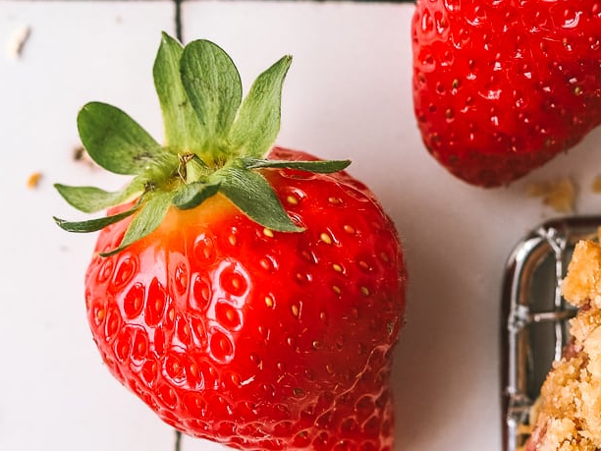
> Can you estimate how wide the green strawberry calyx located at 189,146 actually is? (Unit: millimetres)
I'd put it at 27 mm.
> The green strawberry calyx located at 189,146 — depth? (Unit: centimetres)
Around 22.6 cm.
